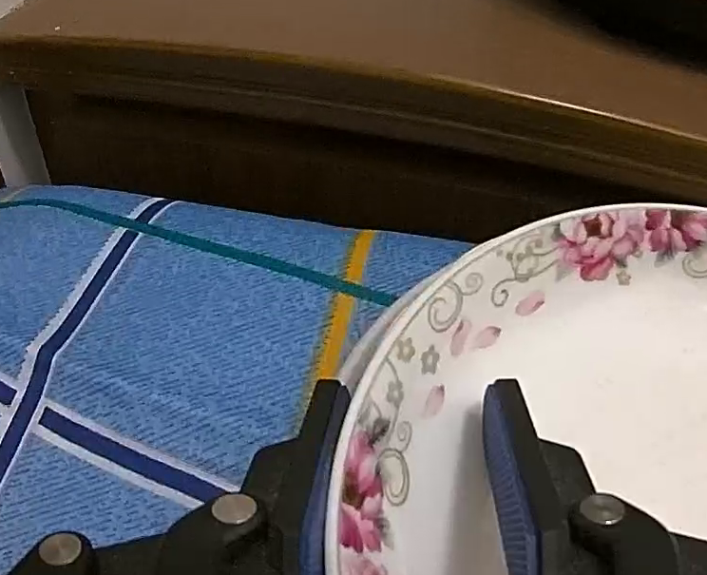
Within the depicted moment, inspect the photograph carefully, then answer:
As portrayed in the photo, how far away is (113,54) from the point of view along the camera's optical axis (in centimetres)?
21.8

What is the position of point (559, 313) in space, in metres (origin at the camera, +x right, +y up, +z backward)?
(0.054, -0.007, -0.146)

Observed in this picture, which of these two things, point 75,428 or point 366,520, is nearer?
point 366,520

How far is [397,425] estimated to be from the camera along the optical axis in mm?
113

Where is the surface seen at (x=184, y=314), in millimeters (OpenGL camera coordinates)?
(-51, -8, -173)

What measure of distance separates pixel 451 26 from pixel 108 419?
20.4cm

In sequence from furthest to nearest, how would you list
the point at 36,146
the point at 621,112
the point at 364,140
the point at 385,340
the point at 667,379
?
the point at 36,146
the point at 364,140
the point at 621,112
the point at 667,379
the point at 385,340

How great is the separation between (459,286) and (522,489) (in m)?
0.057

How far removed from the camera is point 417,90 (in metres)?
0.201

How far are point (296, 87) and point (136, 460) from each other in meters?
0.144

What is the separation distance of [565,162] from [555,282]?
7.8 centimetres

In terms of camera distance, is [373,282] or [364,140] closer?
[373,282]

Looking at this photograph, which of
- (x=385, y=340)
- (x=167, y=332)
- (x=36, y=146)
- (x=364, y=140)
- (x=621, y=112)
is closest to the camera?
(x=385, y=340)

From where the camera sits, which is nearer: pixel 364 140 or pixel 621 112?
pixel 621 112

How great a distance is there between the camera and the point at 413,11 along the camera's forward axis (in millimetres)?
244

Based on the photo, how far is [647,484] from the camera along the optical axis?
4.79 inches

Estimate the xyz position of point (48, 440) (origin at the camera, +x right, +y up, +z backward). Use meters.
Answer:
(-0.083, -0.042, -0.140)

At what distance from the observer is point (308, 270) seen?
0.623ft

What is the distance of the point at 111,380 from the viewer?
15.4cm

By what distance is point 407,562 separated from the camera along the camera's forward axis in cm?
10.0

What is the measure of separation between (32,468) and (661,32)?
30.6cm

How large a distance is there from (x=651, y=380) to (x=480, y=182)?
0.111 m

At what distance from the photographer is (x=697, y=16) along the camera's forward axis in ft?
0.695
